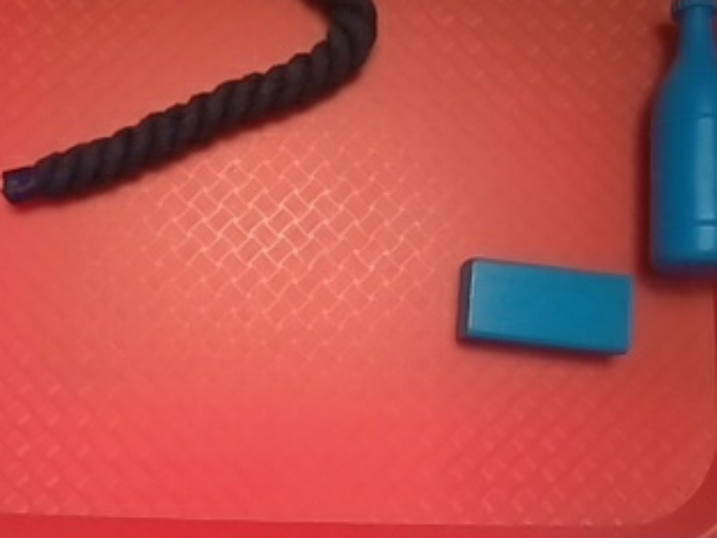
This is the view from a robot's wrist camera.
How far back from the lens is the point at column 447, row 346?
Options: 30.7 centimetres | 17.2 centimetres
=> 30.7 centimetres
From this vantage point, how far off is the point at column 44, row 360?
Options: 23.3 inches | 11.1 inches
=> 11.1 inches
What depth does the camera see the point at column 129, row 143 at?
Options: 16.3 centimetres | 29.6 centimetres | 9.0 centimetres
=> 29.6 centimetres
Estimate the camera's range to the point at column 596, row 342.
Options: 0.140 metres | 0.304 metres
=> 0.304 metres
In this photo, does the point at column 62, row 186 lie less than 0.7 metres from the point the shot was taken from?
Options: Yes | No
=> Yes
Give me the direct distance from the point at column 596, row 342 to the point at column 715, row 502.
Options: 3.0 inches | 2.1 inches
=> 3.0 inches
